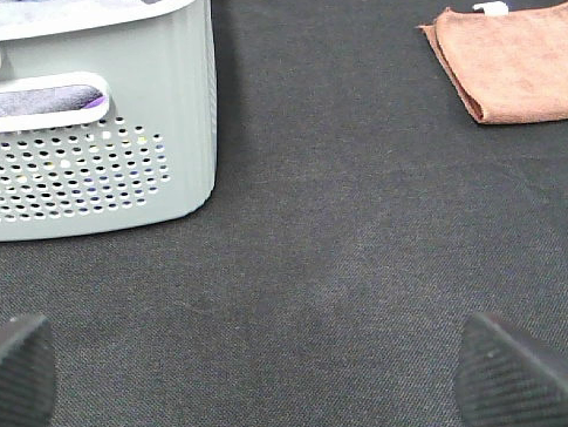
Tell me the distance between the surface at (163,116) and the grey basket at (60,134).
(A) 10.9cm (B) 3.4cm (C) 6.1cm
(C) 6.1cm
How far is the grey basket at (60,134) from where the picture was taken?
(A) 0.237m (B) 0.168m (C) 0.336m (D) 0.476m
(C) 0.336m
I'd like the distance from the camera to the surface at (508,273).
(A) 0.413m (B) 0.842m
(A) 0.413m
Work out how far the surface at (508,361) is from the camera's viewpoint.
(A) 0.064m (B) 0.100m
(B) 0.100m
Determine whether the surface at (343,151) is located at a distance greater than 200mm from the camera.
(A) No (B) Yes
(B) Yes
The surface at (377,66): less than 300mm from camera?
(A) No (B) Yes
(A) No
